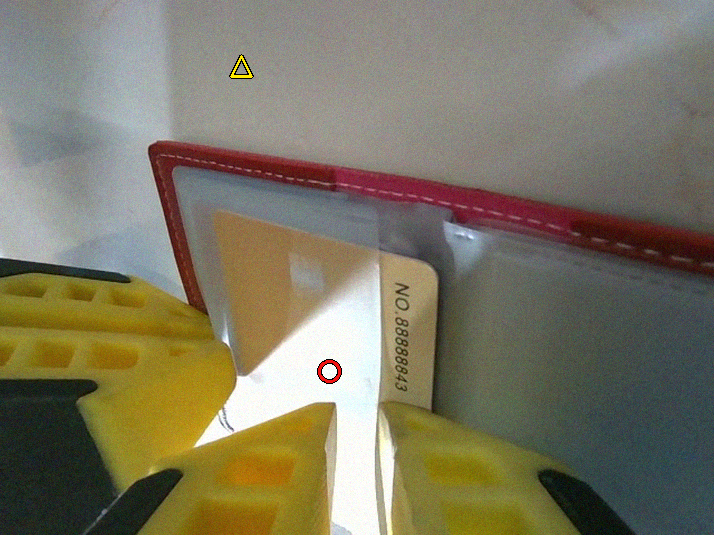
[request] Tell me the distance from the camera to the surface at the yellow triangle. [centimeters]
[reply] approximately 8.8 centimeters
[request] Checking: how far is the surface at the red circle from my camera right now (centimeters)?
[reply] approximately 10.1 centimeters
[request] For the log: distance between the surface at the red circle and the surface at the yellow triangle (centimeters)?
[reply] approximately 6.8 centimeters
